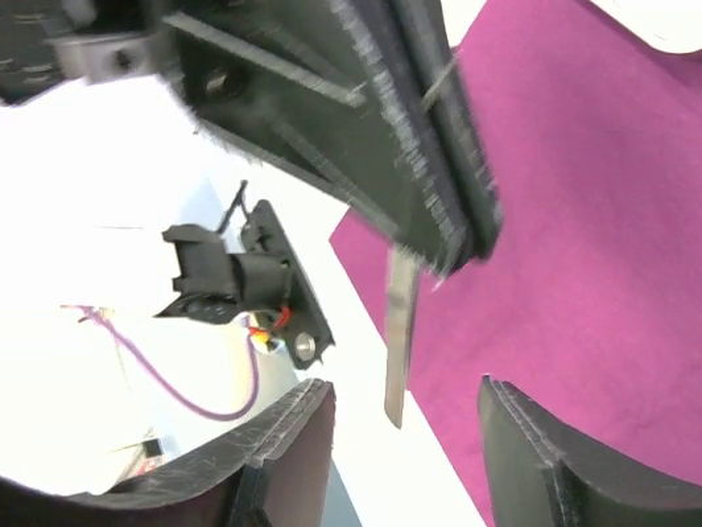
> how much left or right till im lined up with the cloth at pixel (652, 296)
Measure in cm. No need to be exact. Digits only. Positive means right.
15
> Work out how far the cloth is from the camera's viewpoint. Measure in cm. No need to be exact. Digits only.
32
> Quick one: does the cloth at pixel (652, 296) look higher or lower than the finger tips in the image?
higher
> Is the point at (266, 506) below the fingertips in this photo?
yes
